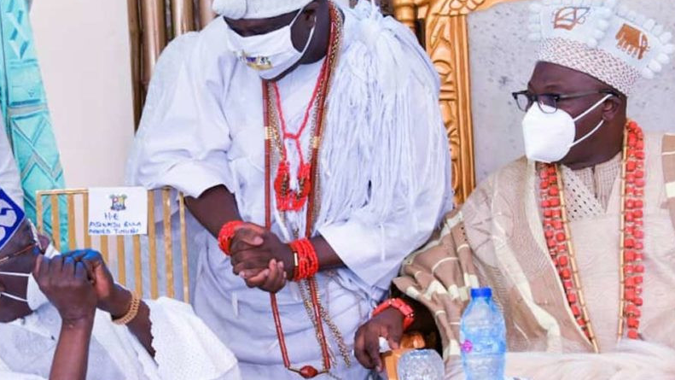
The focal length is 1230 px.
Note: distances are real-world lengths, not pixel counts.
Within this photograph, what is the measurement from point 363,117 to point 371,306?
0.56m

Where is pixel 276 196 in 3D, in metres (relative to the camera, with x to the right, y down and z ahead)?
(-0.18, 0.02, 3.60)

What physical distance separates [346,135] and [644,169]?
878 mm

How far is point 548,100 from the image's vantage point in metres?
3.57

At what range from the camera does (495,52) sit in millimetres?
4300

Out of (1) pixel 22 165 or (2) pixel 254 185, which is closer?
(2) pixel 254 185

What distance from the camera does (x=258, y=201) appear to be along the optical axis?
364 cm

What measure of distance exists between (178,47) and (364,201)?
0.83 m

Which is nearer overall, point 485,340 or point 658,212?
point 485,340

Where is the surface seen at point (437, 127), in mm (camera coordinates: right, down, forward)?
(295, -184, 3624)

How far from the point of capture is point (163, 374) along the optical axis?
2744 millimetres

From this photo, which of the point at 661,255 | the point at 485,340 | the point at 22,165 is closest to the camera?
the point at 485,340

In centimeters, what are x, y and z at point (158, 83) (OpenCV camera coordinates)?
(-57, -34, 392)

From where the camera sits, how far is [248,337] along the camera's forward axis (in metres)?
3.65

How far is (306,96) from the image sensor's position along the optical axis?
3.65 m

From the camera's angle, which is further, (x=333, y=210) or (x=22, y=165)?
(x=22, y=165)

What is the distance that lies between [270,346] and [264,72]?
80 cm

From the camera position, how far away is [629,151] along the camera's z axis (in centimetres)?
360

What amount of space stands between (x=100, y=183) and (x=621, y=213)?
213cm

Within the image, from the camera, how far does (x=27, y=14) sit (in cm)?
446

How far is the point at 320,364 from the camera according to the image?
141 inches

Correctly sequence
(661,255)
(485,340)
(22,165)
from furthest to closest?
(22,165), (661,255), (485,340)

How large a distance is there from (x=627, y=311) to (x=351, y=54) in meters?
1.08
